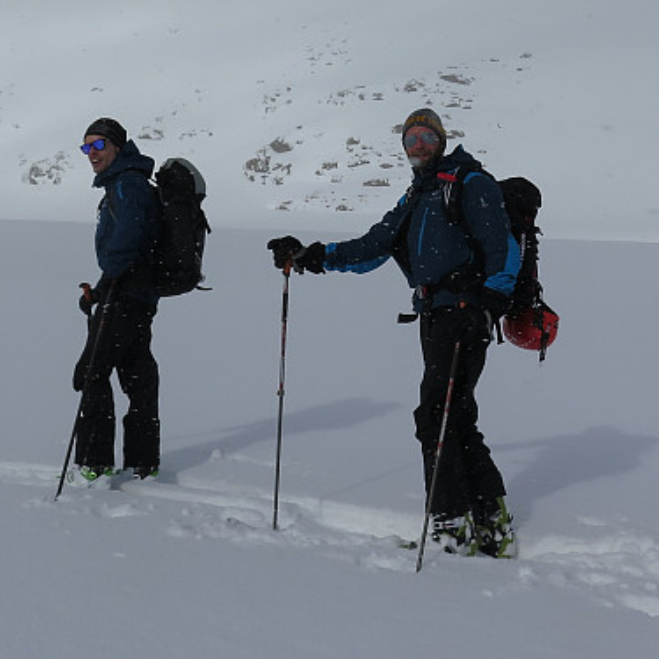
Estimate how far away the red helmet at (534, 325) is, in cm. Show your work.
Endpoints: (501, 327), (559, 327)
True size ≈ 28.8 cm
Size in the image = 559 - 501 = 58 px
Focal length ≈ 1030 px
Distance from the camera = focal length · true size / size in the image = 1030 · 28.8 / 58 = 511.4 cm
